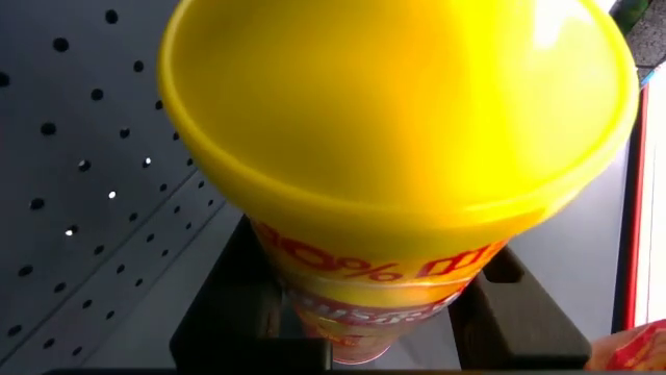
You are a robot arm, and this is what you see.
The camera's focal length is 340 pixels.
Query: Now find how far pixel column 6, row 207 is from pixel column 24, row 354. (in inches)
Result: 3.7 in
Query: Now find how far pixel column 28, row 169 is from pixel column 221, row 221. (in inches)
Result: 5.2 in
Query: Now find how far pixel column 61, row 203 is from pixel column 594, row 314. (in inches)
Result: 13.1 in
